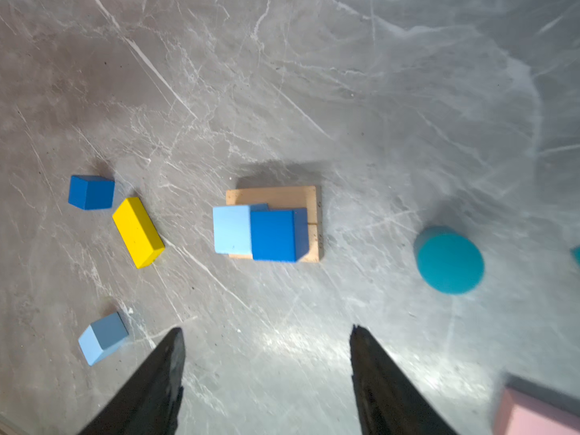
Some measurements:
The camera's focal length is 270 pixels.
Along the gripper's pointing direction, would the light blue cube at pixel (230, 229) lie beyond a 20 centimeters advance? Answer yes or no. no
how far is the hand from the dark blue cube at pixel (272, 235) at the finger tips
Report lengths in cm. Leave out the unit. 7.7
Lateral shift needed to align the end effector with the light blue cube at pixel (230, 229)? Report lengths in cm. Leave out the unit. Positive means right. -2.3
